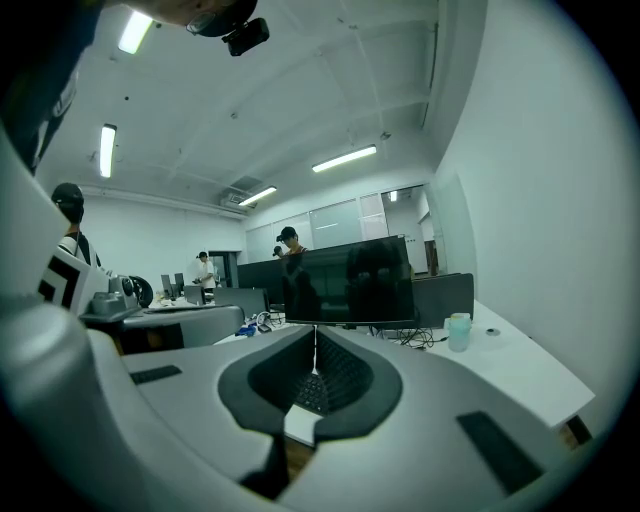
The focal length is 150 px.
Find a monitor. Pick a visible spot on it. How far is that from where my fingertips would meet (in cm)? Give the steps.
Where the fingertips would meet: pixel (310, 323), depth: about 10.7 cm
Monitor: pixel (354, 283), depth: about 63.2 cm
Forward = object depth - fingertip depth = 63.2 - 10.7 = 52.5 cm
Right of the fingertips: about 15.7 cm
Down from the fingertips: about 7.9 cm
Total distance = sqrt(forward^2 + right^2 + down^2) = sqrt(52.5^2 + 15.7^2 + 7.9^2) = 55.4 cm
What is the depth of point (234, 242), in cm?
432.5
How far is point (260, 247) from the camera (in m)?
4.189
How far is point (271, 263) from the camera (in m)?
1.186
